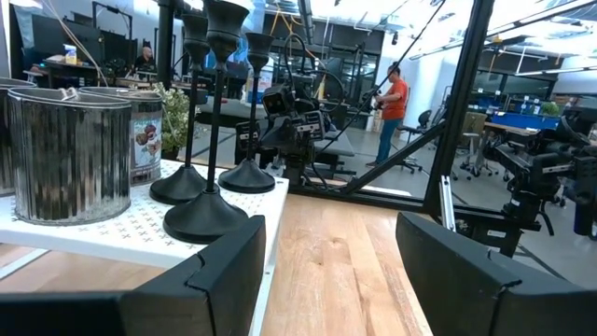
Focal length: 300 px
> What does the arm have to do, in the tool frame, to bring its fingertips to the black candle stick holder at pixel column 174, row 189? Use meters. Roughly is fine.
The fingertips will meet the black candle stick holder at pixel column 174, row 189 after a gripper-frame move of 0.13 m to the left, 0.06 m down and 0.17 m forward.
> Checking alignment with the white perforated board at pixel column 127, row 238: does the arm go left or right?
It's left for the white perforated board at pixel column 127, row 238.
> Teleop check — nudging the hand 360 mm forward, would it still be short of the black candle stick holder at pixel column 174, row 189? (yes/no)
no
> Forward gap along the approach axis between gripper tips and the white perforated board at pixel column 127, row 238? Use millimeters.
92 mm or so.
